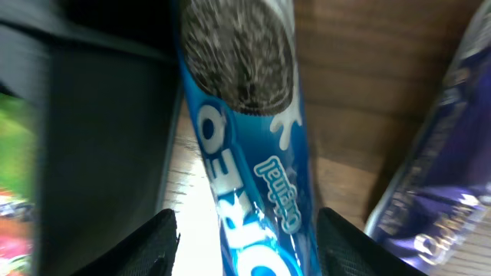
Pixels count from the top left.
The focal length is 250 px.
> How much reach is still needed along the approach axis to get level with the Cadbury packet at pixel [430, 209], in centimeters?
1.0 centimeters
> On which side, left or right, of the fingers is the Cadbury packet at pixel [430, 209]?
right
